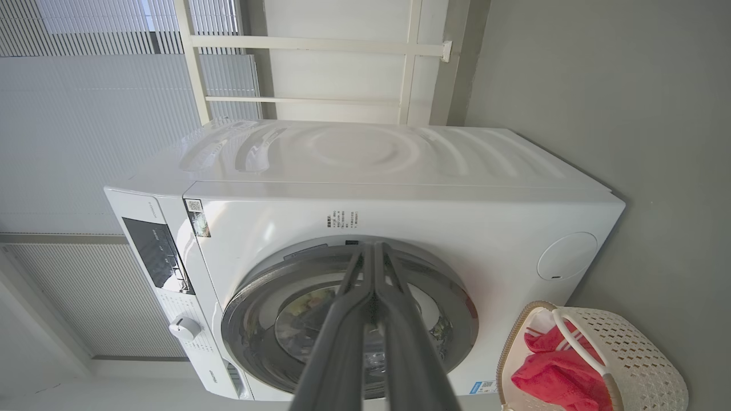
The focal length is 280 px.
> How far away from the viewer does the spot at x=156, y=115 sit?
42.9 inches.
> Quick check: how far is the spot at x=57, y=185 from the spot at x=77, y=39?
27.3 inches.
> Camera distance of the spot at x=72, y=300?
60.7 inches.
